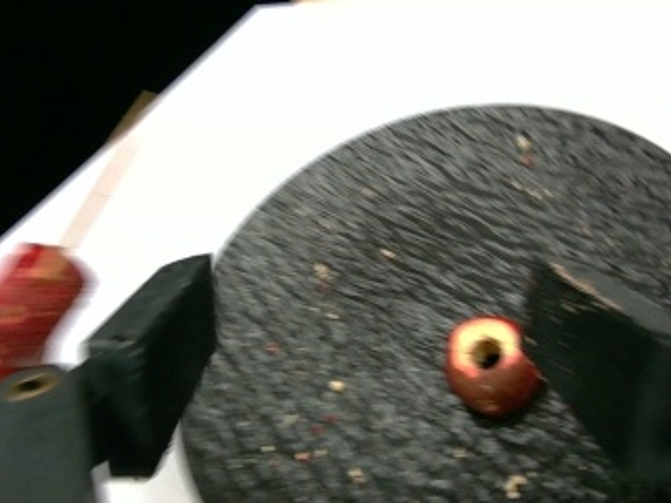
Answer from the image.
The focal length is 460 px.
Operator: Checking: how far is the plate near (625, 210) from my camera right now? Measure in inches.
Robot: Close to 6 inches.
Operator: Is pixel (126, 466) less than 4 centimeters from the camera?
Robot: No
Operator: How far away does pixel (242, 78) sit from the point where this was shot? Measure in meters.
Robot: Maybe 0.43 meters.
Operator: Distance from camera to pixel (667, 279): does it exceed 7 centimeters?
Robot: Yes
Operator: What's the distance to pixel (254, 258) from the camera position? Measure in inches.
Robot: About 9 inches from the camera.
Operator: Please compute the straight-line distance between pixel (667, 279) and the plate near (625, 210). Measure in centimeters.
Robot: Approximately 3 centimeters.
